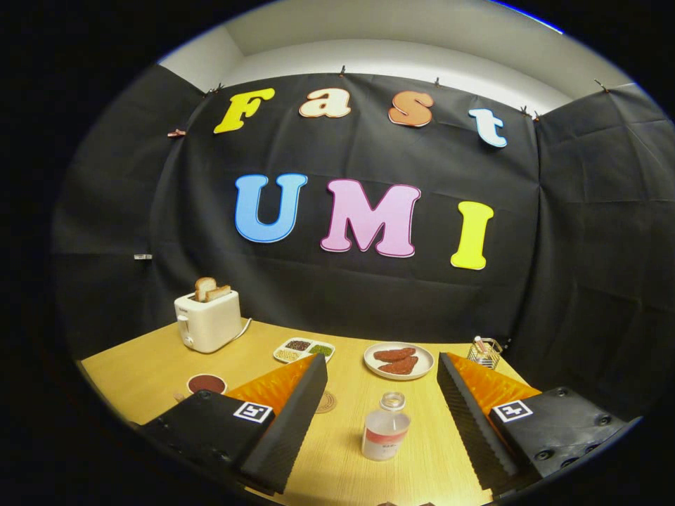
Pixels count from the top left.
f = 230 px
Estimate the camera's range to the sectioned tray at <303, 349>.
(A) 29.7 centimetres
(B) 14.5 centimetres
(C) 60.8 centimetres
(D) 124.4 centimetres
C

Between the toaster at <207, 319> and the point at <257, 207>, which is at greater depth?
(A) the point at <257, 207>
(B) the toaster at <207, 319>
A

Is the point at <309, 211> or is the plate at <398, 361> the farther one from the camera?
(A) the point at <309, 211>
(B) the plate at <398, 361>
A

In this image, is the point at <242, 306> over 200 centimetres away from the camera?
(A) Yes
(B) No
B

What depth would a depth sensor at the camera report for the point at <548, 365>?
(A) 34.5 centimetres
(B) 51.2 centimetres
B

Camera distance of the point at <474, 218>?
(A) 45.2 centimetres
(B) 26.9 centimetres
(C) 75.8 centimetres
C

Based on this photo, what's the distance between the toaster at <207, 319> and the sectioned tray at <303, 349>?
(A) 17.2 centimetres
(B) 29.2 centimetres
B

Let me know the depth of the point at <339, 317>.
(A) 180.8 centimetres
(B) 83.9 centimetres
B

